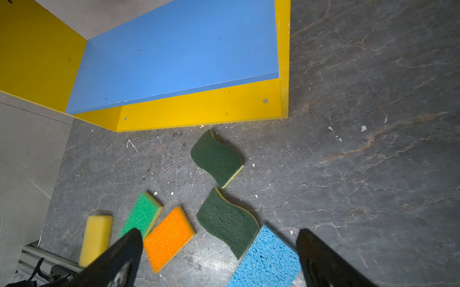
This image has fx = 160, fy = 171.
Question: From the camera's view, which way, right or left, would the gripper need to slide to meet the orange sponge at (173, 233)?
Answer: left

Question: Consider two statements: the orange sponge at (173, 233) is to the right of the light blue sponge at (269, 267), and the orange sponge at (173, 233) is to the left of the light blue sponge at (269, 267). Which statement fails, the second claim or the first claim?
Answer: the first claim

